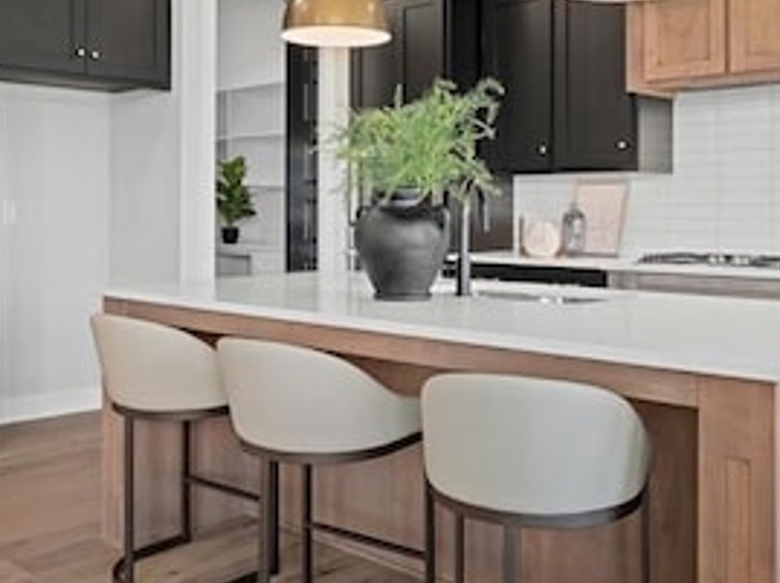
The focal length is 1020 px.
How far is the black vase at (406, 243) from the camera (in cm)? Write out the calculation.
Endpoints: (401, 201), (401, 300)
Physical size ≈ 28.8 cm
Apparent size = 300 − 201 = 99 px
Distance from the camera = focal length × physical size / apparent size = 1020 × 28.8 / 99 = 296.7 cm
